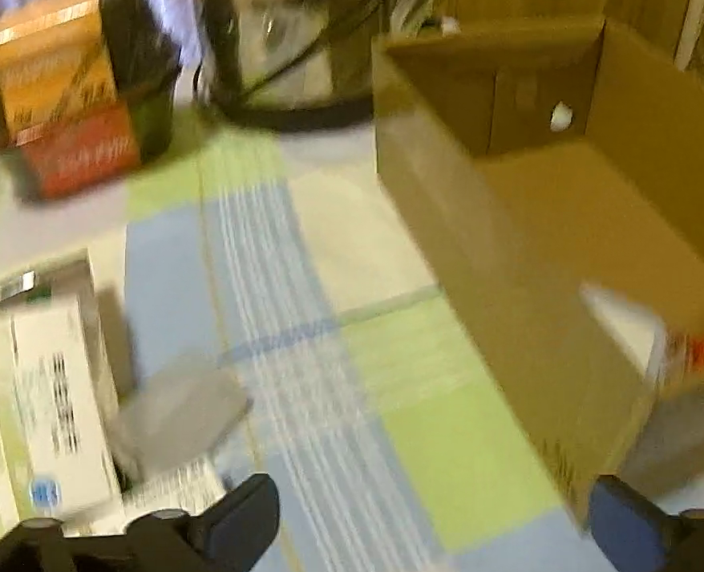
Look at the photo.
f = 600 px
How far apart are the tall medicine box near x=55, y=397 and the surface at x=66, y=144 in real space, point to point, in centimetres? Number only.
27.6
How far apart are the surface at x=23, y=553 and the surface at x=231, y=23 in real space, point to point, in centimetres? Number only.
51.1
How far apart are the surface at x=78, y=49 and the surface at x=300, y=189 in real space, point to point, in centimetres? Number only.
23.0
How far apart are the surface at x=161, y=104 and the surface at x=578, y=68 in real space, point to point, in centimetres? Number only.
37.1
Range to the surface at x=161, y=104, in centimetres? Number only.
51.4
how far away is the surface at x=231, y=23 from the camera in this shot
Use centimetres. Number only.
50.4
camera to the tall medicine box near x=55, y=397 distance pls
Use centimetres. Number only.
29.9
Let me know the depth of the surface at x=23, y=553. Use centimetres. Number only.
8.0
